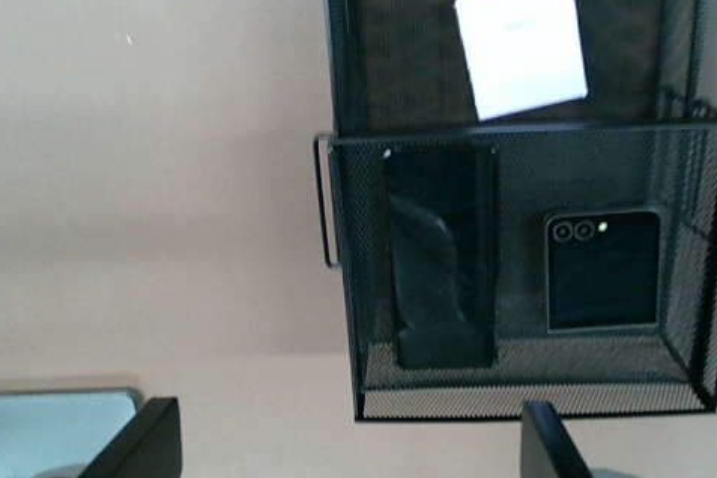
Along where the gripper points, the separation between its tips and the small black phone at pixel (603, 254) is 20.1 centimeters.
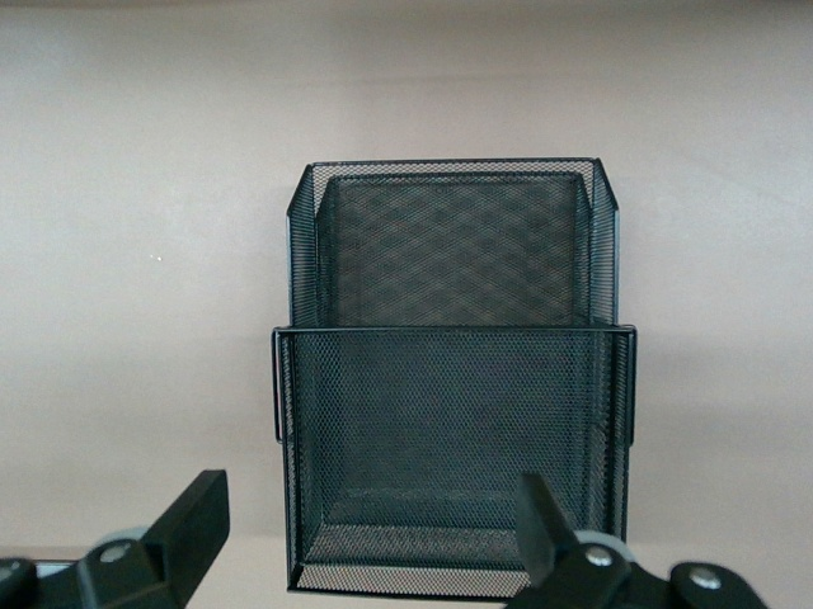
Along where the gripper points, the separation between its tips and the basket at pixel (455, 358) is 31.9 centimeters.
